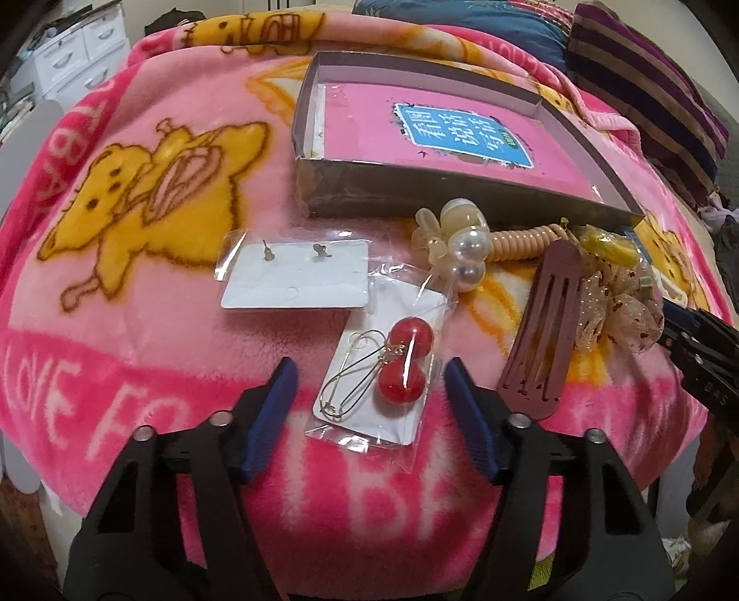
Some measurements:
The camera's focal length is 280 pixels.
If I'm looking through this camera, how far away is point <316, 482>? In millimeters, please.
82
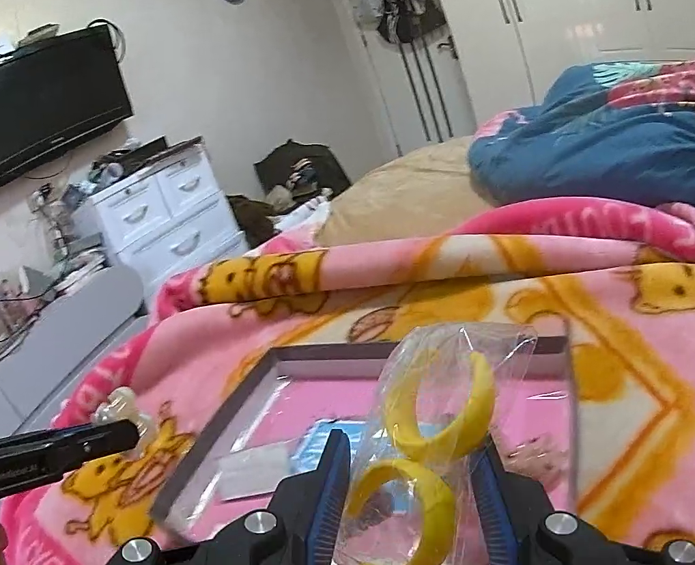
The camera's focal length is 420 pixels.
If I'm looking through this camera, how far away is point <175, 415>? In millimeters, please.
465
